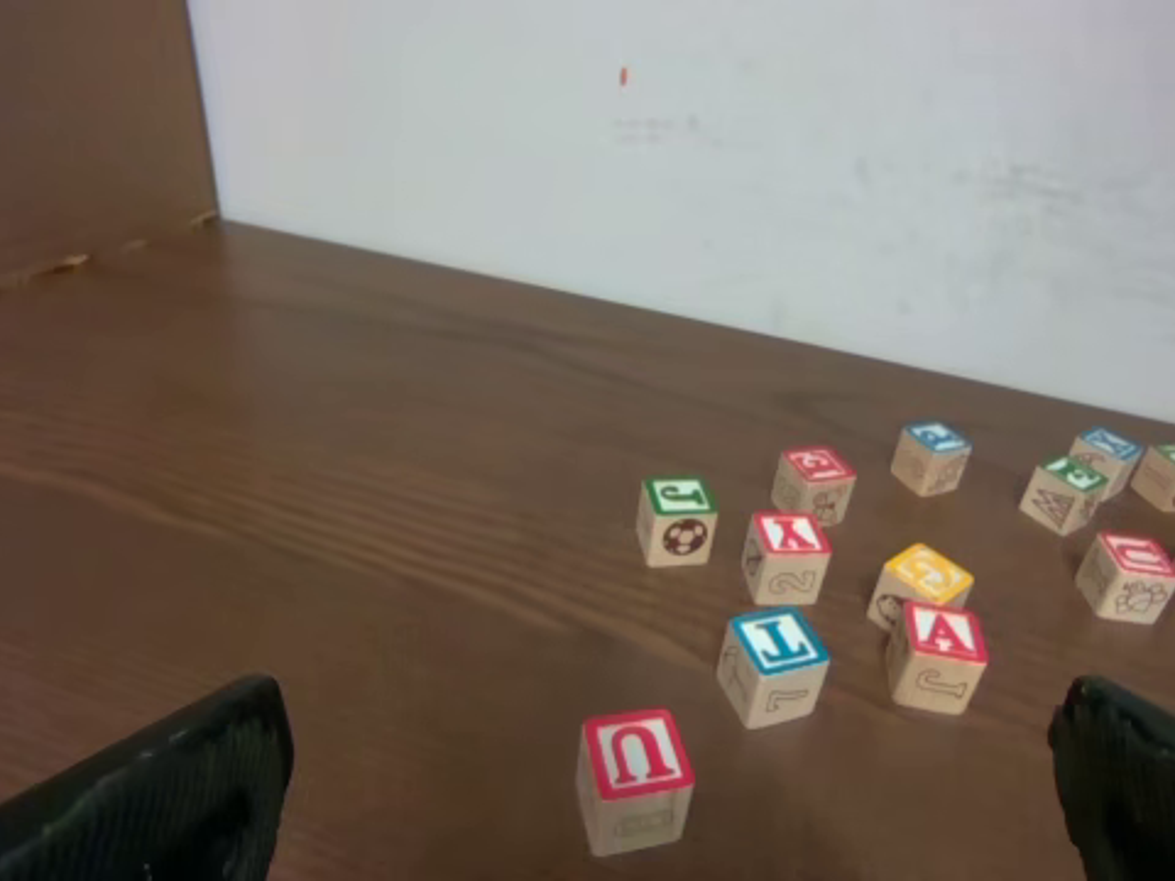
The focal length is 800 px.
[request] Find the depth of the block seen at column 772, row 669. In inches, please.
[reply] That's 11.4 inches.
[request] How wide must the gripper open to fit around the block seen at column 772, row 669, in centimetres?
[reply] 4.4 centimetres wide.
